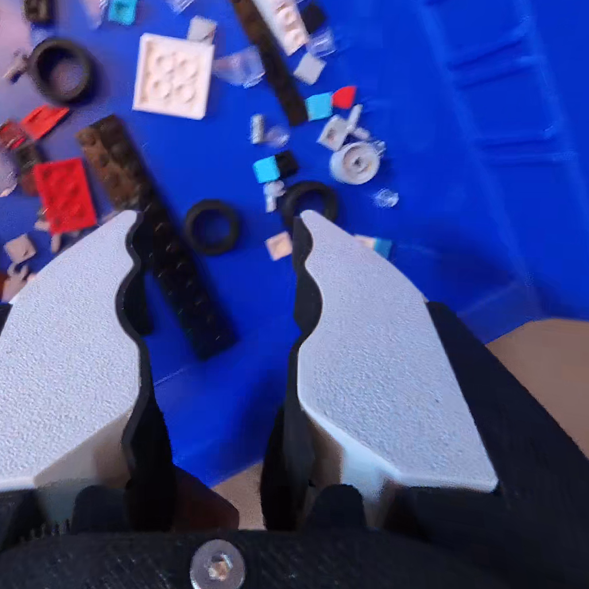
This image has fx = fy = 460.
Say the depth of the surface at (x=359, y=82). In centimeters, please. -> ~16.3 centimetres
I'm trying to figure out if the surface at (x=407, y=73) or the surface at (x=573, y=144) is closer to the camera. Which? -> the surface at (x=573, y=144)
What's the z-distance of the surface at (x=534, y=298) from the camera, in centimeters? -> ~14.9 centimetres
